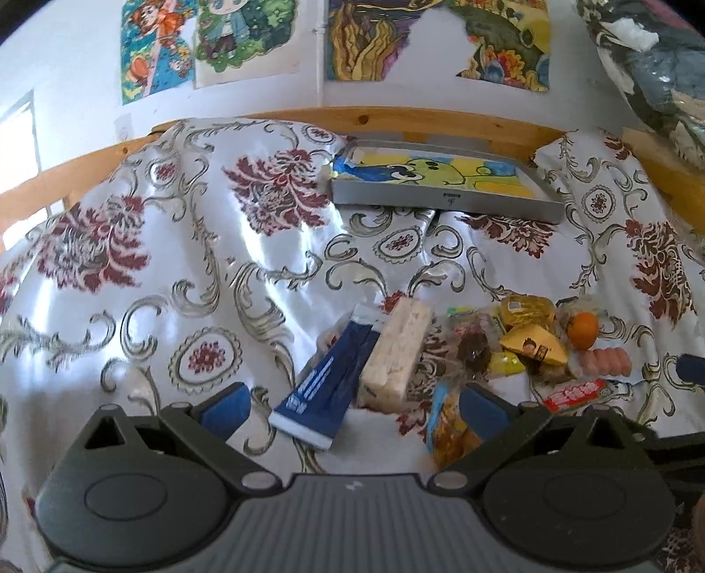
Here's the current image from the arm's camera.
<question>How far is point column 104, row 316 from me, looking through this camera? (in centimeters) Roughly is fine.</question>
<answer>Estimated at 22 centimeters.</answer>
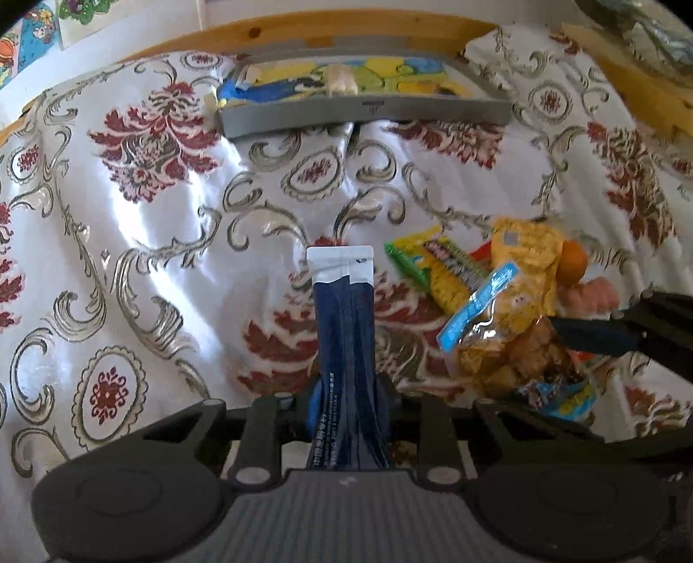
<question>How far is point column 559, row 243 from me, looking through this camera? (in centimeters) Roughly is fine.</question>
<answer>Estimated at 22 centimeters.</answer>
